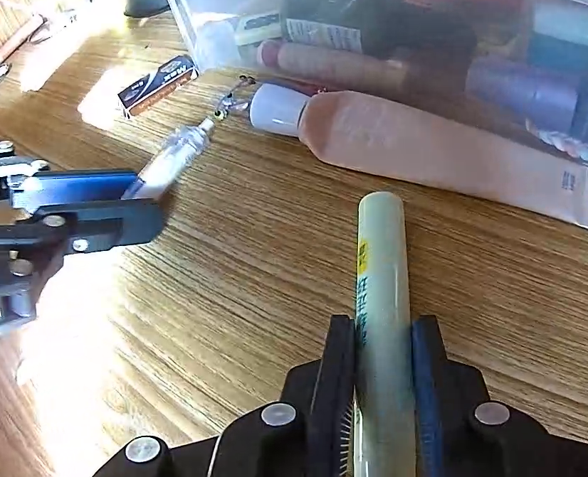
Question: Tell me the distance between the camera and the surface at (216, 325). (Unit: cm) A rough figure will do.
Answer: 15 cm

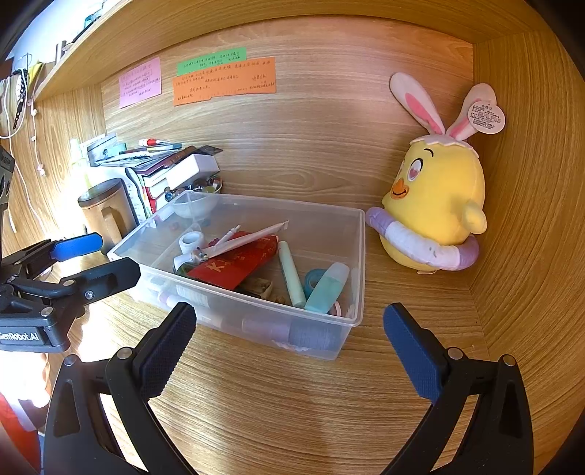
Question: Tell me the distance between the camera and the surface at (163, 173). (Unit: cm) A rough figure will do.
Answer: 35 cm

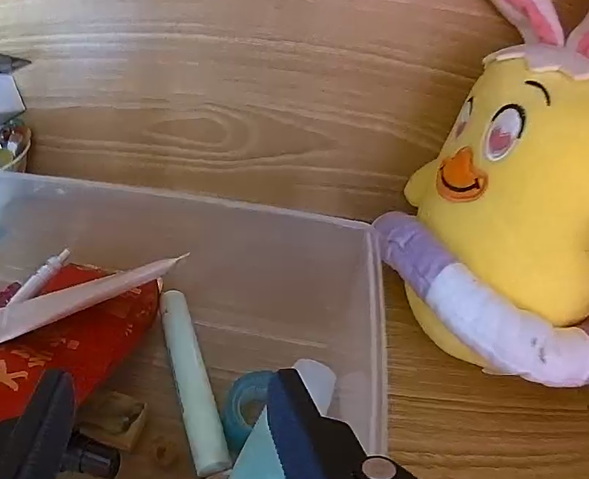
Question: Tell me the distance between the camera and the surface at (273, 155). (Unit: cm) A rough figure will do.
Answer: 33 cm

